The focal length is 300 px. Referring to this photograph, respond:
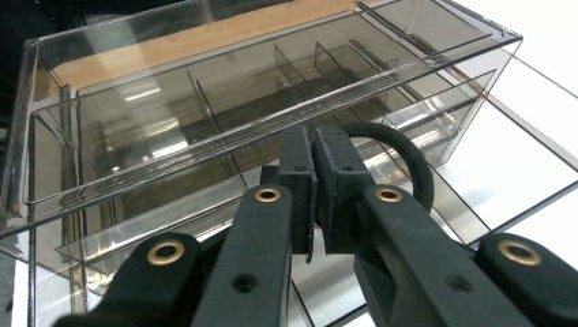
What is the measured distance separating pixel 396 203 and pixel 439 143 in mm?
152

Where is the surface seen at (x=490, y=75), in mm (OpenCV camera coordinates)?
(109, -48, 159)

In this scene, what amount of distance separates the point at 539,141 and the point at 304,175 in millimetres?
261

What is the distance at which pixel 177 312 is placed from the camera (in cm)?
5.2

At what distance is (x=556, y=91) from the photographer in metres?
0.279

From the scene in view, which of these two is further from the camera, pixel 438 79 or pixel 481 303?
pixel 438 79

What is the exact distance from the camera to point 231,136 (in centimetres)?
12.5

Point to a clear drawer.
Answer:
(518, 157)

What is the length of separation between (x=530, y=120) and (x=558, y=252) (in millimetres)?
126

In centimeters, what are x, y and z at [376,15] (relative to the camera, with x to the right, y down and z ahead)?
(6.6, -11.2, 22.2)

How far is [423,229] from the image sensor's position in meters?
0.064

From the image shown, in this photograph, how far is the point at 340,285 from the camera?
0.182 m

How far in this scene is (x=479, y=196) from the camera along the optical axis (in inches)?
8.46

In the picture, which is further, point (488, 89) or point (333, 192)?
point (488, 89)

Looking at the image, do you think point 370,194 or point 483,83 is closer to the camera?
point 370,194

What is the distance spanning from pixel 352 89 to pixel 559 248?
7.09 inches

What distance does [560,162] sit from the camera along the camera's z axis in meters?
0.230

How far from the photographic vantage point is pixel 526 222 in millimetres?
201
